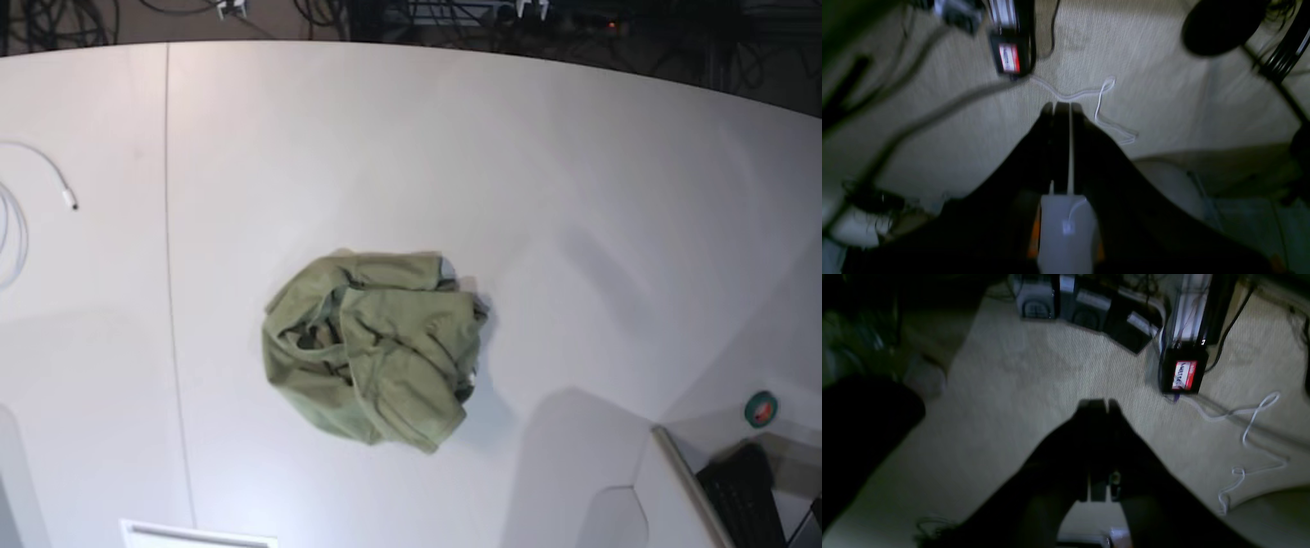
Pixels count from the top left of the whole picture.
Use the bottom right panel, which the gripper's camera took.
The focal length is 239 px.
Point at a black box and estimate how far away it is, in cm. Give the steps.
Position in the image: (1183, 374)
Edges: (1161, 369), (1203, 369)
Span in the image = 1203 - 1161 = 42 px
Actual span ~ 10.6 cm
Distance = focal length * actual span / span in the image = 239 * 10.6 / 42 = 60.3 cm
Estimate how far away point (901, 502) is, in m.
1.127
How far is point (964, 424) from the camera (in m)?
0.843
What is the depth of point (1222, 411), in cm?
78.5
